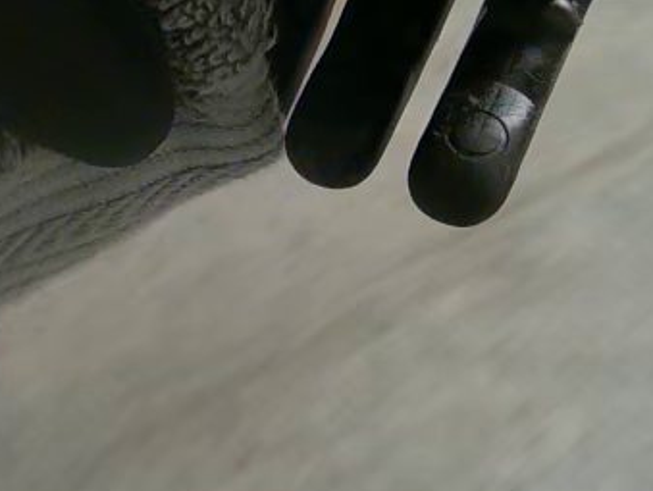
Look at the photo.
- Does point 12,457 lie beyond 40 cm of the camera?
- Yes
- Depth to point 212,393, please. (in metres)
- ~0.591 m
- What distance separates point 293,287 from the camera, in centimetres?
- ~63.5 cm
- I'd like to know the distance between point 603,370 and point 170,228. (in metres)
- ~0.365 m
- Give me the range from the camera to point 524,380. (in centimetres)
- ~59.4 cm
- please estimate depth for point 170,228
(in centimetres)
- ~66.6 cm
